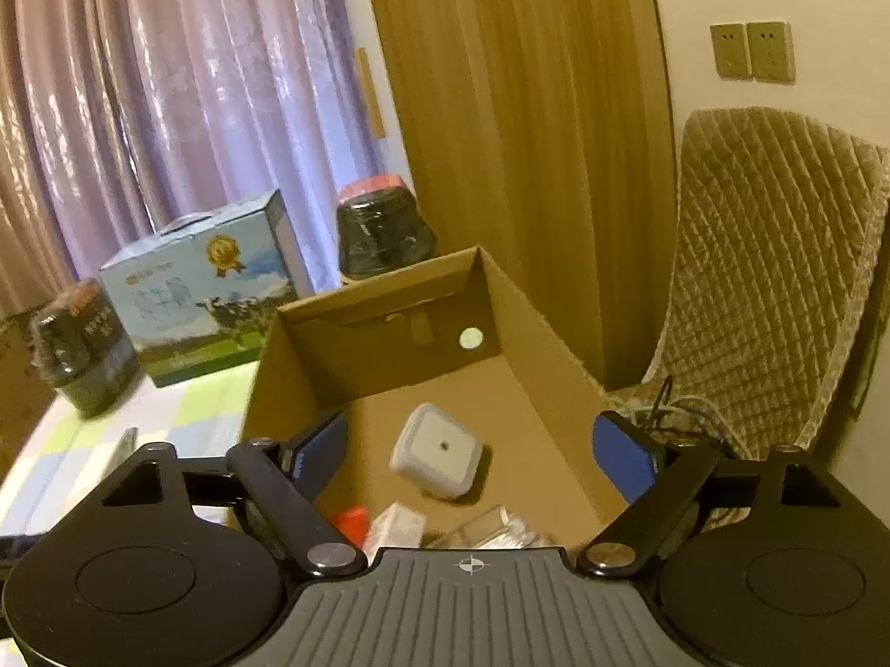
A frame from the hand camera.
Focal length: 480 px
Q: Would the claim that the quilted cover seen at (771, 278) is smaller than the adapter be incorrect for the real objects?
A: yes
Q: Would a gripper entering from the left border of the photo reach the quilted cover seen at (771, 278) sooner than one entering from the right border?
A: no
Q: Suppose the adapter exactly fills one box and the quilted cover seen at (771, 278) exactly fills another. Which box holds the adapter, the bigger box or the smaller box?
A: the smaller box
